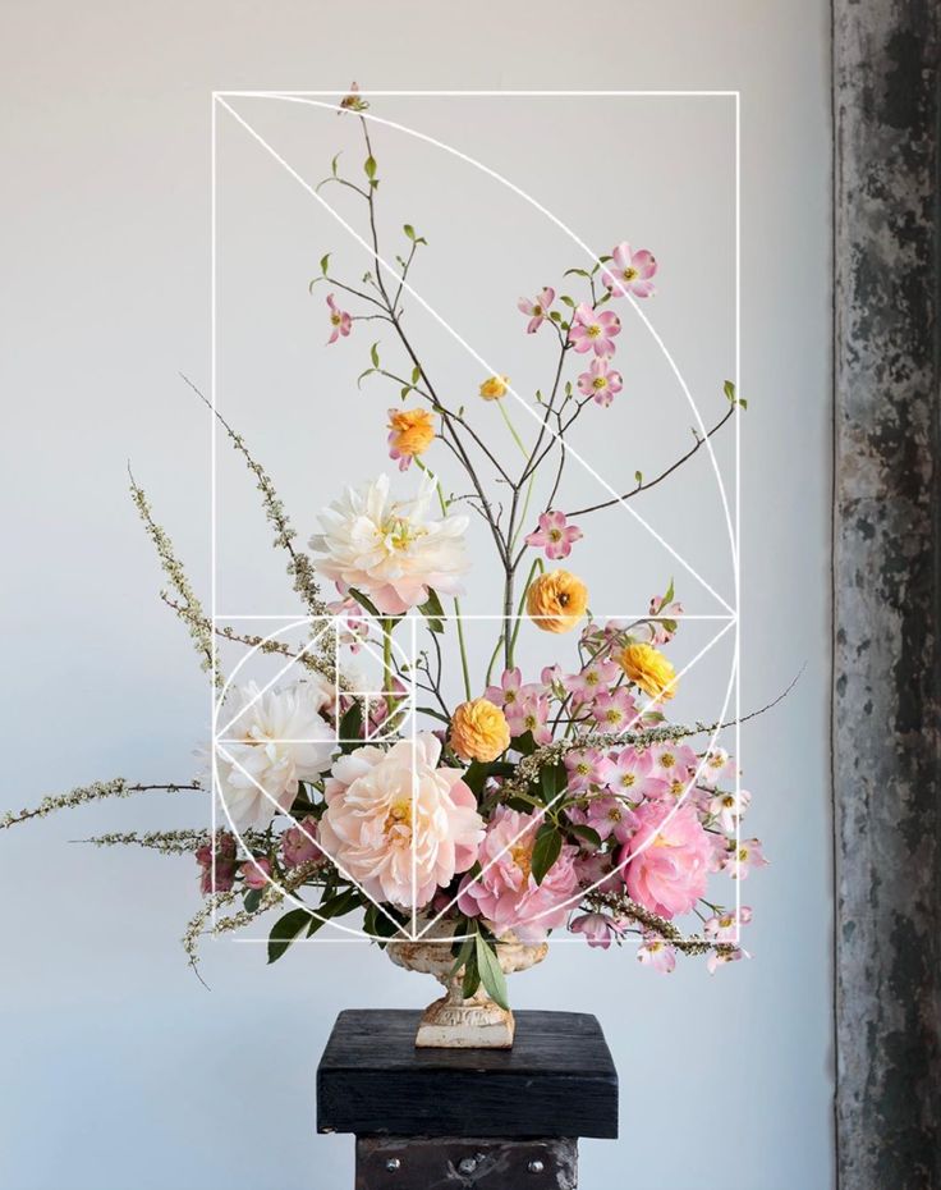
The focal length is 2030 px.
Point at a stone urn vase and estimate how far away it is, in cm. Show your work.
Location: (453, 1003)
Edges: (418, 923), (509, 1048)
Apparent span = √((509 − 418)² + (1048 − 923)²) = 155 px
Real span ≈ 15.2 cm
Depth = focal length × real span ÷ apparent span = 2030 × 15.2 ÷ 155 = 199.1 cm
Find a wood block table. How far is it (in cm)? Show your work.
Location: (468, 1102)
Edges: (317, 1102), (616, 1104)
Apparent span = √((616 − 317)² + (1104 − 1102)²) = 299 px
Real span ≈ 28.5 cm
Depth = focal length × real span ÷ apparent span = 2030 × 28.5 ÷ 299 = 193.5 cm
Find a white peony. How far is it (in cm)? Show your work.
Location: (391, 547)
Edges: (315, 534), (468, 566)
Apparent span = √((468 − 315)² + (566 − 534)²) = 156 px
Real span ≈ 14.2 cm
Depth = focal length × real span ÷ apparent span = 2030 × 14.2 ÷ 156 = 184.8 cm
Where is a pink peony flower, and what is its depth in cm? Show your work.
Location: (400, 820)
Edges: (357, 749), (439, 886)
Apparent span = √((439 − 357)² + (886 − 749)²) = 160 px
Real span ≈ 14.1 cm
Depth = focal length × real span ÷ apparent span = 2030 × 14.1 ÷ 160 = 178.9 cm
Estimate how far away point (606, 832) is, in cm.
184.7
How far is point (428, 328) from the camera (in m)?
2.436
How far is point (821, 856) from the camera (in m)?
2.423
